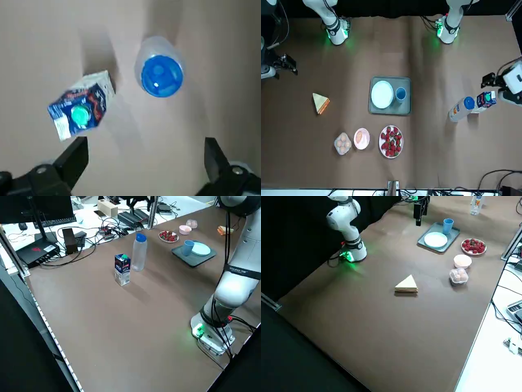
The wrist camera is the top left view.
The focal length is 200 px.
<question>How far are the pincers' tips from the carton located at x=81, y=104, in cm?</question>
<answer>roughly 24.4 centimetres</answer>
